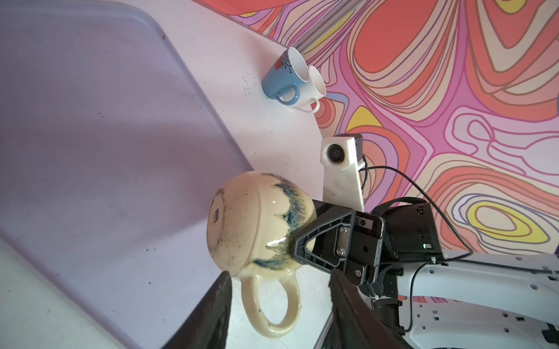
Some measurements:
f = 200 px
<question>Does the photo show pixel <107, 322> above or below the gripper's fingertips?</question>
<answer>below</answer>
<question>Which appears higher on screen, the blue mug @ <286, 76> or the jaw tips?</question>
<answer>the blue mug @ <286, 76></answer>
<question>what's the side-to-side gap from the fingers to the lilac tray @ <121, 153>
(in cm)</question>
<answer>left: 19.1 cm</answer>
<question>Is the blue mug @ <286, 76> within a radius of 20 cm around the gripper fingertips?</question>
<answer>no</answer>
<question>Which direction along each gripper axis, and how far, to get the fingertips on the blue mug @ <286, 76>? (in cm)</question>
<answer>right: 1.8 cm, up: 6.9 cm, forward: 42.6 cm</answer>
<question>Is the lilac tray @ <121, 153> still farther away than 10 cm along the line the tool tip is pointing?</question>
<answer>yes</answer>
